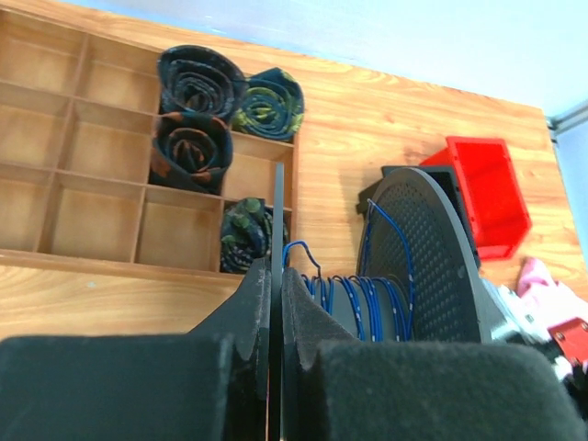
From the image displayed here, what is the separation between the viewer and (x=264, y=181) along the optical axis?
20.23 inches

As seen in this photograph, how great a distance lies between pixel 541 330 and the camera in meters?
0.227

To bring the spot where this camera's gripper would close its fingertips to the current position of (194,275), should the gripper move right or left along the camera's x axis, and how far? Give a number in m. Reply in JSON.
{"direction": "left", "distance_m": 0.095}

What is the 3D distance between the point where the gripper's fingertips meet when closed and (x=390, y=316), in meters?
0.057

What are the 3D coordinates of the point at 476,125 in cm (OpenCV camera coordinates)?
(32.8, -17.1, 72.6)

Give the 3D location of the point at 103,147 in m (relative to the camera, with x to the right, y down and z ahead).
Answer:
(-0.217, -0.083, 0.442)

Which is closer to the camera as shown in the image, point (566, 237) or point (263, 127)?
point (263, 127)

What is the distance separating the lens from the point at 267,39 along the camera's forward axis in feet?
1.891

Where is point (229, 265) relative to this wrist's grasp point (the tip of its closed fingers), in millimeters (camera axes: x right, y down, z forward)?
(-62, 28, 268)

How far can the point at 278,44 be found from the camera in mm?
589

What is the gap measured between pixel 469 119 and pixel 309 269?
17.39 inches

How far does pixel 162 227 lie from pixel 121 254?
53 mm

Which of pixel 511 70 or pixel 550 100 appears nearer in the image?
pixel 511 70

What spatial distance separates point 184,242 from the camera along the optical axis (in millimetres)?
447

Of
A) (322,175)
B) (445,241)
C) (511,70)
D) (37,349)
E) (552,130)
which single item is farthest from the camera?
(552,130)

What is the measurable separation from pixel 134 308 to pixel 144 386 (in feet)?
1.372

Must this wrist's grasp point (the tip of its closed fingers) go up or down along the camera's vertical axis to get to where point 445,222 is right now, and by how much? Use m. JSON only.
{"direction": "up", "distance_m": 0.019}

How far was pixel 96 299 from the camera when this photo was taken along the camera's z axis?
39.9 centimetres

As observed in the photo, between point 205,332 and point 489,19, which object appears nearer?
point 205,332

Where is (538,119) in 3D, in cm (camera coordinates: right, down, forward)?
(49.1, -20.2, 81.2)

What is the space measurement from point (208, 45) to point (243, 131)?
0.537ft

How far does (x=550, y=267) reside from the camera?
2.284 ft

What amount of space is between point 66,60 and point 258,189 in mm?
271

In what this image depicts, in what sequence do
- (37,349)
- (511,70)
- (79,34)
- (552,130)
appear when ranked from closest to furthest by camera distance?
(37,349) → (79,34) → (511,70) → (552,130)

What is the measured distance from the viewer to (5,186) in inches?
15.32

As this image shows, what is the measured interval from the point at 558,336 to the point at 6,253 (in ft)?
1.360

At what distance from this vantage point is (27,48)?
0.437 meters
